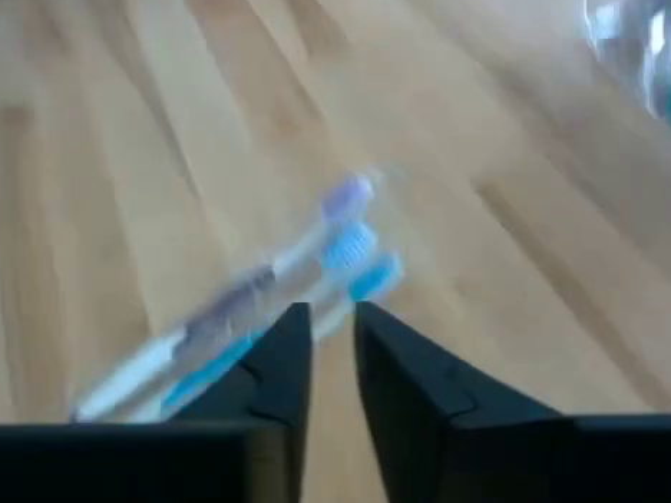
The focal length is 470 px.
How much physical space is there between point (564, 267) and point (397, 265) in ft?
0.248

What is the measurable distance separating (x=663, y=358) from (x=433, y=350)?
0.175 m

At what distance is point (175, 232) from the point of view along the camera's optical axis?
249 millimetres

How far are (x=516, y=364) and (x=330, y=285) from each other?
0.088 metres

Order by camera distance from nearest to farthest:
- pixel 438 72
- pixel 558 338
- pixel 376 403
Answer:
pixel 376 403 → pixel 558 338 → pixel 438 72

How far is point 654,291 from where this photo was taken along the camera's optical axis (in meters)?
0.219

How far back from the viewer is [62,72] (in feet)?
1.066

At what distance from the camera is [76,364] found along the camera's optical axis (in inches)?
8.64

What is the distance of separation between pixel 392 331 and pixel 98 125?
28.3 cm

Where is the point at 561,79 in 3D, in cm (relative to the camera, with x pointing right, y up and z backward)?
(12.6, 9.6, -27.1)

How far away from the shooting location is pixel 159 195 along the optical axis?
26.2cm

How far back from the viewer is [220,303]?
0.228m

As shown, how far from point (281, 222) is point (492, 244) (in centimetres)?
10.5

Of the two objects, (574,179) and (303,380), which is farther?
(574,179)

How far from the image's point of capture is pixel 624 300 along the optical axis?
0.218 m

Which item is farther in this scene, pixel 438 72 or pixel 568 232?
pixel 438 72

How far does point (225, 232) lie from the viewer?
0.808 ft

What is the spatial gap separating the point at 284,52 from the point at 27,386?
0.248 meters

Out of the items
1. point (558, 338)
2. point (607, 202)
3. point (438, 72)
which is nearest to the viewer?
point (558, 338)

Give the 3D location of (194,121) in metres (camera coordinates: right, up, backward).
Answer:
(-0.089, 0.082, -0.287)

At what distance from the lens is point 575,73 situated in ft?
0.892

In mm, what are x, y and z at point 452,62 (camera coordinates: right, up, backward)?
(69, 114, -285)

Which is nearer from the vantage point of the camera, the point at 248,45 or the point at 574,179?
the point at 574,179
